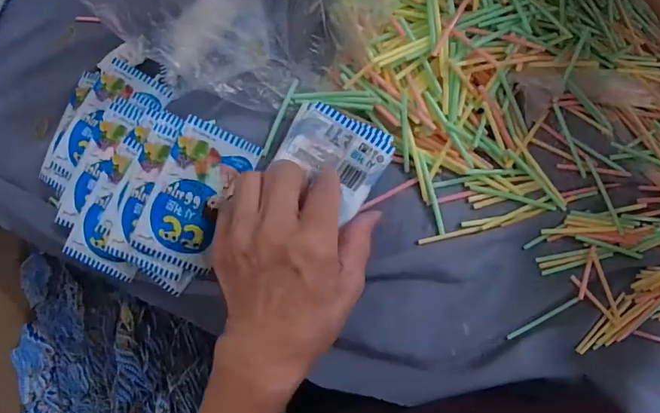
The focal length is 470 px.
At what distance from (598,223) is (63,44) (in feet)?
1.66

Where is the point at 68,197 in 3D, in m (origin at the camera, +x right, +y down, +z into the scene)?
(-0.211, -0.017, 0.334)

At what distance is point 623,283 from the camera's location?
311 millimetres

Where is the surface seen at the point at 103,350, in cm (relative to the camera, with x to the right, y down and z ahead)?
(-36.2, 20.5, 64.3)

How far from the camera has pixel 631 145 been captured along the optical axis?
31.4 centimetres

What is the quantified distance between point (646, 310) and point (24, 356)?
0.85m

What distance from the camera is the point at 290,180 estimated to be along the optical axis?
0.29 metres

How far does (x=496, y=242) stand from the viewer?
0.32 m

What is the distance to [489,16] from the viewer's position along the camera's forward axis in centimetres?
29.5

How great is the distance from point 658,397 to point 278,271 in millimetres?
323

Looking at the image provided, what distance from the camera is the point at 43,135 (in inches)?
15.40

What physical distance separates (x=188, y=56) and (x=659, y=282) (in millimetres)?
402

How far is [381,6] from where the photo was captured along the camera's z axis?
0.971 ft

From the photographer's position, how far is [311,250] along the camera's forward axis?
250 mm

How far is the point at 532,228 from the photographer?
12.59 inches

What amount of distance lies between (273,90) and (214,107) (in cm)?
5.0

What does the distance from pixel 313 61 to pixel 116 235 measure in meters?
0.20

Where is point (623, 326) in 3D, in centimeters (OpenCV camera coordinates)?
(23.0, 8.6, 30.4)
